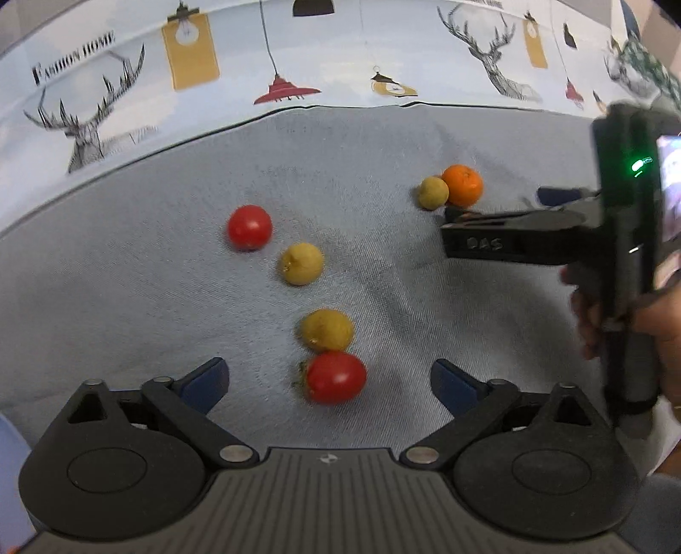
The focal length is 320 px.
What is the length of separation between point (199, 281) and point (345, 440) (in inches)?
5.28

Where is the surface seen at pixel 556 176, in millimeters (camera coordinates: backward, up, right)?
(-282, 125, 259)

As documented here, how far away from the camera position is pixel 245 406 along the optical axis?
0.160 metres

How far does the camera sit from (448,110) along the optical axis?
32.2 cm

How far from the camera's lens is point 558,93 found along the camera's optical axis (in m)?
0.424

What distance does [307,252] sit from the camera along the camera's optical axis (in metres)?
0.190

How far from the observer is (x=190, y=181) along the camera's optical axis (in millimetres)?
240

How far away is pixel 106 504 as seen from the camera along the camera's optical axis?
3.5 centimetres

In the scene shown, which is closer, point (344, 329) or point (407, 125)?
point (344, 329)

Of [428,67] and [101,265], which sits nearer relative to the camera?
[101,265]

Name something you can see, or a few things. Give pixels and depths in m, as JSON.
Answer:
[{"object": "grey cloth", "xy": [127, 277], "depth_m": 0.194}]

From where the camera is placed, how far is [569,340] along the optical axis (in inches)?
7.24

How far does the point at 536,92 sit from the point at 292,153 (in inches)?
19.44

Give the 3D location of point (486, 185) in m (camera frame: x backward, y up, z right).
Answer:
(-0.256, 0.091, 0.141)

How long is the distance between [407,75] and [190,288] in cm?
38.9

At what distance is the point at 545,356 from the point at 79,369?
318 mm

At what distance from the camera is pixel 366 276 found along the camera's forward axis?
7.94 inches

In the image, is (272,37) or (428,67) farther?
(428,67)
